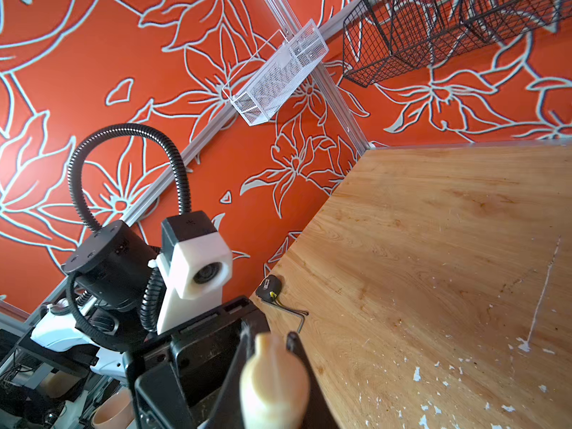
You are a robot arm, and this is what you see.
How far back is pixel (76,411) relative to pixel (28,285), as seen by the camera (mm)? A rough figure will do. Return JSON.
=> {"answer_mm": 405}
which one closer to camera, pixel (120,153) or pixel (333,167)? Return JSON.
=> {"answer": "pixel (120,153)"}
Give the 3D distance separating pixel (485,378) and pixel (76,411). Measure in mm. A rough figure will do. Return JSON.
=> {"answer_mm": 1398}
